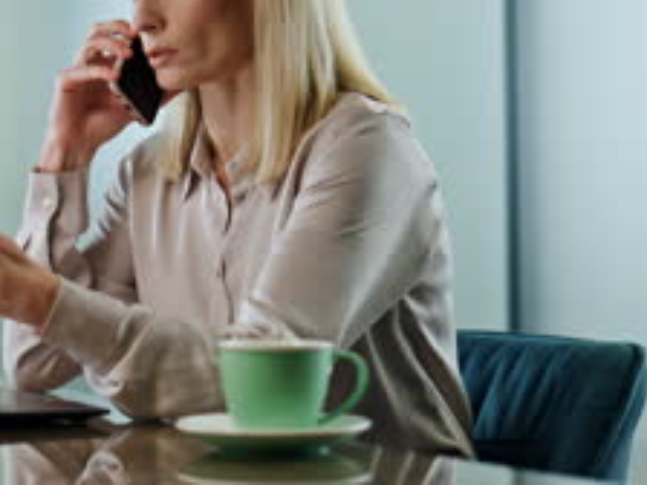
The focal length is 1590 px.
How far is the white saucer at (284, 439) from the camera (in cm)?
109.1
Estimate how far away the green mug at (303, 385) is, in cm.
110.5
